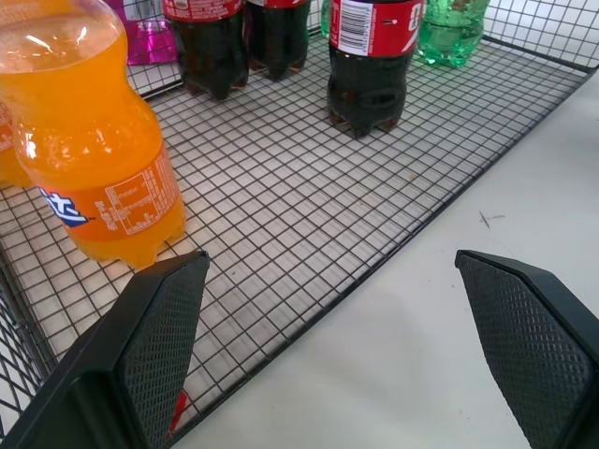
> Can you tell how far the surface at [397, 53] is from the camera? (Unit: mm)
240 mm
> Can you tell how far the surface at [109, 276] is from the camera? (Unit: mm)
211 mm
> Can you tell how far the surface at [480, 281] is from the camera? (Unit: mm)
90 mm
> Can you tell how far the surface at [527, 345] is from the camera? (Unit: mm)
74 mm
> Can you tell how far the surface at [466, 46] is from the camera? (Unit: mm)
347 mm
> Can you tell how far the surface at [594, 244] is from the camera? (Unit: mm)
222 mm
